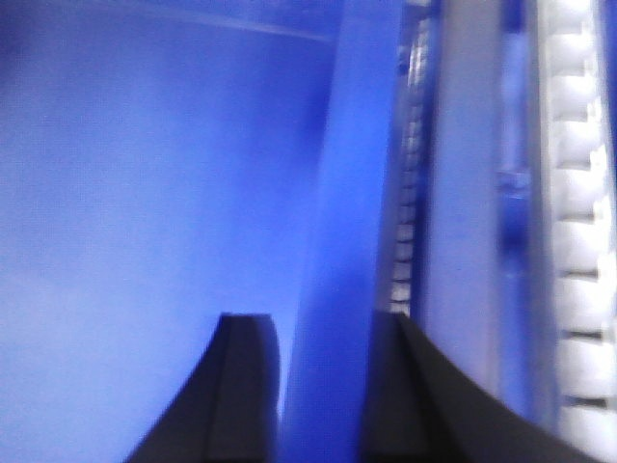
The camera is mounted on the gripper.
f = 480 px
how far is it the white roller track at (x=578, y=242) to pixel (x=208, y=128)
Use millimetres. 228
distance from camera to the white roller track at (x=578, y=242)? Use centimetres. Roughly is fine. 27
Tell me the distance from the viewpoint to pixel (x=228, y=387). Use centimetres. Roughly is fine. 9
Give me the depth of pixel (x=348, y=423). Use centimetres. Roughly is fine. 11
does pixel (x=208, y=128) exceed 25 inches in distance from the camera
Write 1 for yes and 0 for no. 0
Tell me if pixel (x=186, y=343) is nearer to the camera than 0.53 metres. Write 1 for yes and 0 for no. 1
